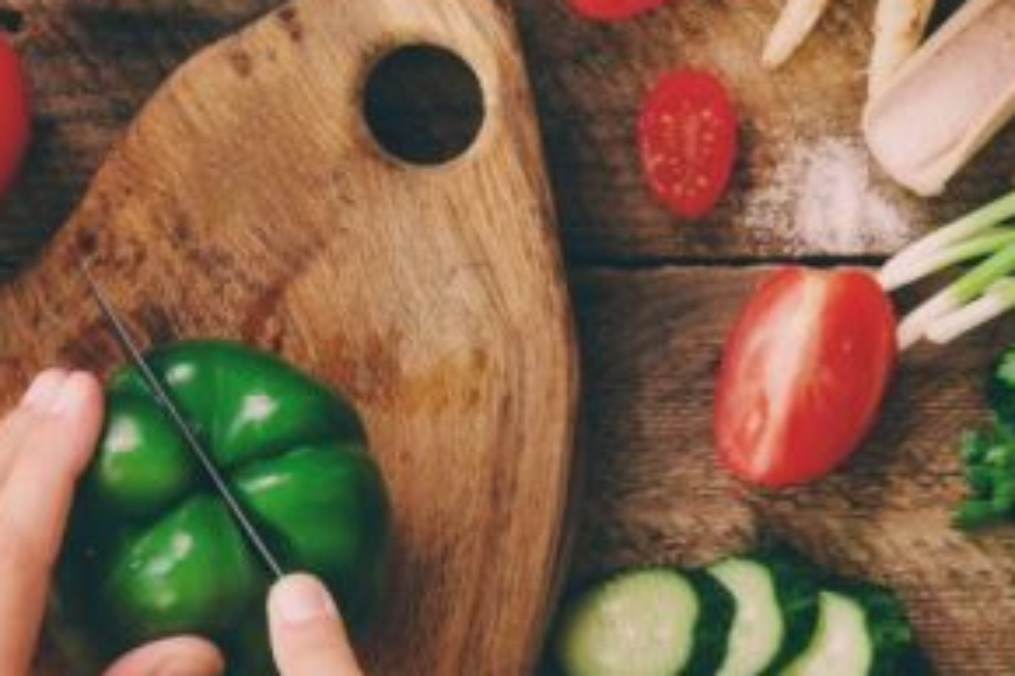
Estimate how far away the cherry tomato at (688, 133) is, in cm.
88.9
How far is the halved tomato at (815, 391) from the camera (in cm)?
86.3
